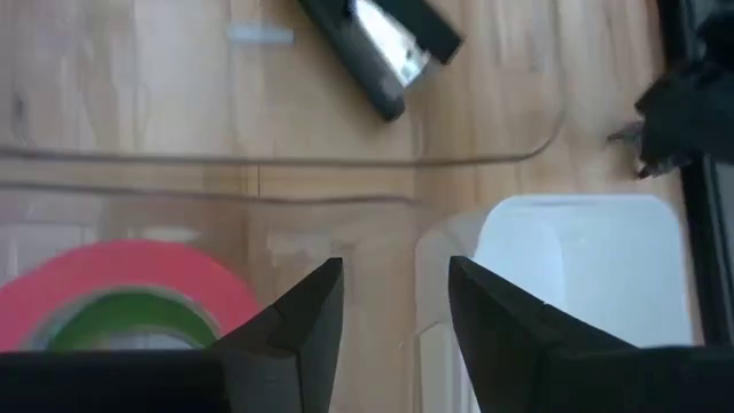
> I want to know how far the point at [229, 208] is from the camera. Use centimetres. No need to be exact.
Roughly 21 centimetres from the viewpoint.
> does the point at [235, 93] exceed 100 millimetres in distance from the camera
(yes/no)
yes
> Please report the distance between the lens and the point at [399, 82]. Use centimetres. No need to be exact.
Its depth is about 22 centimetres.
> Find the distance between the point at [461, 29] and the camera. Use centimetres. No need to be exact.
I'd estimate 28 centimetres.
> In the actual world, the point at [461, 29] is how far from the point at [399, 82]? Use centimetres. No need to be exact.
My estimate is 10 centimetres.
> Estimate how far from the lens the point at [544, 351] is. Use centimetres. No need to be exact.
About 6 centimetres from the camera.
